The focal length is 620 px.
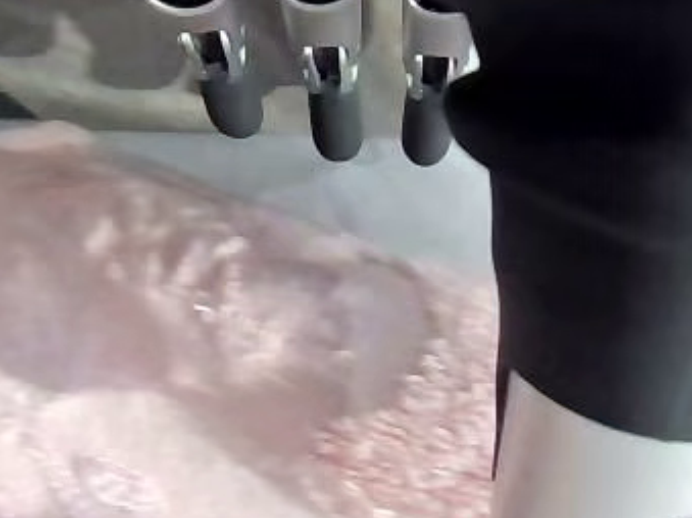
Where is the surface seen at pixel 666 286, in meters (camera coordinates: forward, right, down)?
(0.049, 0.027, 0.002)

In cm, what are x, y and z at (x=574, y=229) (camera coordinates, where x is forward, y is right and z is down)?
(5.2, 2.0, -0.3)

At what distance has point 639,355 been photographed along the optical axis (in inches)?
2.07

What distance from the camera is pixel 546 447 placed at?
6.4cm

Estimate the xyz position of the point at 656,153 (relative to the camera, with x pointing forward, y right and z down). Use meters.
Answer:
(0.045, 0.024, -0.008)

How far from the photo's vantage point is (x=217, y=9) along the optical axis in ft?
0.494

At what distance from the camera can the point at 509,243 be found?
0.208 feet

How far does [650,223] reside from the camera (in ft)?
0.154

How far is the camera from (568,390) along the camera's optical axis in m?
0.059

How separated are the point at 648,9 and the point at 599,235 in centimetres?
1.9

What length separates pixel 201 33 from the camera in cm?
15.6

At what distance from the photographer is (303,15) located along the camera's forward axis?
0.475 feet

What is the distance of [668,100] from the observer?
0.143ft
